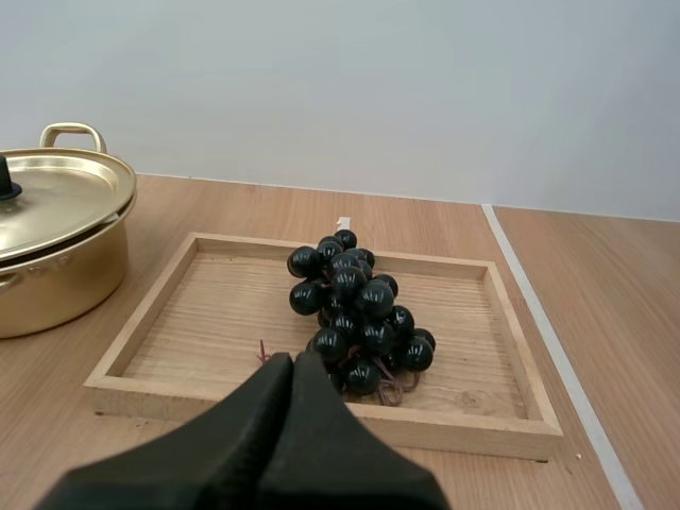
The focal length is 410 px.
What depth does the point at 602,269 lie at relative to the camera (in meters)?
0.39

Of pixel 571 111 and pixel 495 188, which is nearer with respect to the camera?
pixel 571 111

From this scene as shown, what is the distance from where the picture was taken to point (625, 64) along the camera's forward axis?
1.287ft

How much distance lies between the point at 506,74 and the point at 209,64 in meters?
0.30

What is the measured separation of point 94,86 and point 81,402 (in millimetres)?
347

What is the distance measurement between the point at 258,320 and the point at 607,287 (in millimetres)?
309

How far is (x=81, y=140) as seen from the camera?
471mm

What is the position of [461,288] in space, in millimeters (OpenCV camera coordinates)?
(98, 24, 341)

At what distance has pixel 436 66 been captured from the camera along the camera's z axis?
0.40m

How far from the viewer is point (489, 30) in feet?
1.25

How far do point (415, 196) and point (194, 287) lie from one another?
278 mm

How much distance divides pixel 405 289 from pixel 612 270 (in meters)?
0.22

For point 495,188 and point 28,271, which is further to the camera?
point 495,188

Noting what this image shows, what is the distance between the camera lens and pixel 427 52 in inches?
15.59

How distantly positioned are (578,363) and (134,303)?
0.33 m

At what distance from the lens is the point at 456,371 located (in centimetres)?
27.0

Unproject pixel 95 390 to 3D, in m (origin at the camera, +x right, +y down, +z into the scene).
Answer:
(-0.137, 0.073, 0.226)

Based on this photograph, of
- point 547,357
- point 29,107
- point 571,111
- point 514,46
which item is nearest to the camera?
point 547,357

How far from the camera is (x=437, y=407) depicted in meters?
0.25

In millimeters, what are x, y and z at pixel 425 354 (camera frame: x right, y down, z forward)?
(48, 55, 239)

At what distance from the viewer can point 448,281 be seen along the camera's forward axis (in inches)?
13.68

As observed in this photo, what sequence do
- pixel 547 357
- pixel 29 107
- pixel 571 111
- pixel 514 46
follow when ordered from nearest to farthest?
1. pixel 547 357
2. pixel 514 46
3. pixel 571 111
4. pixel 29 107

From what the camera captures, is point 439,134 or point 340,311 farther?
point 439,134
